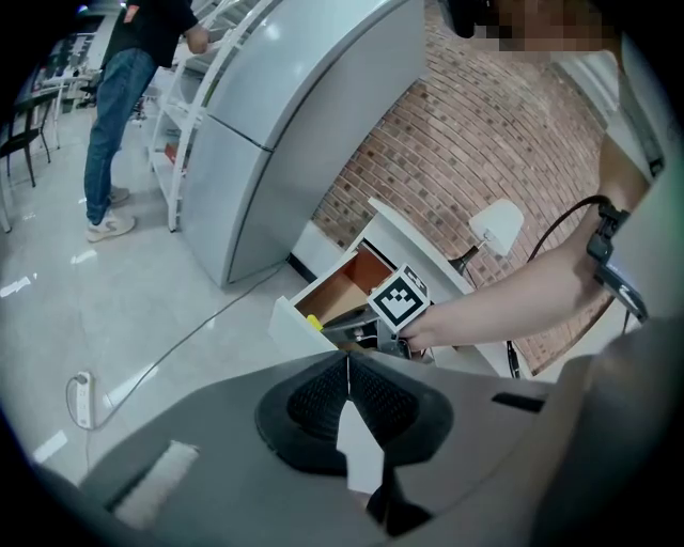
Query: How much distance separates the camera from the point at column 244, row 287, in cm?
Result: 80.6
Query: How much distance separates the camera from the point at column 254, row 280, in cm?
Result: 88.5
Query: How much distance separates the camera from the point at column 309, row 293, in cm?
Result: 30.8
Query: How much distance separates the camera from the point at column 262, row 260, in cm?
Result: 87.1
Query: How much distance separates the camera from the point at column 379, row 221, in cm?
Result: 38.4
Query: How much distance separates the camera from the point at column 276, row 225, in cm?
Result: 74.9
